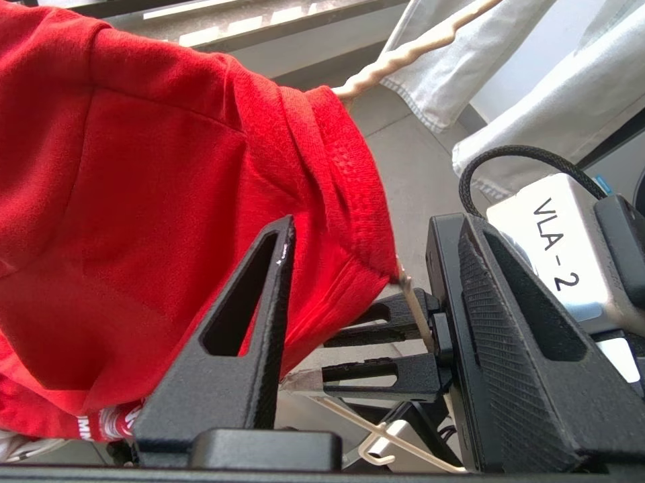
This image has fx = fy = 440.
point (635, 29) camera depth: 19.6 in
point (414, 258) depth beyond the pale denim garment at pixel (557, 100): 24.0 in
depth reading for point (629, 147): 47.4 in
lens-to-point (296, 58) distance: 45.9 in
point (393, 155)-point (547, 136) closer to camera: Point (547, 136)
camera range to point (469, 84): 29.1 in
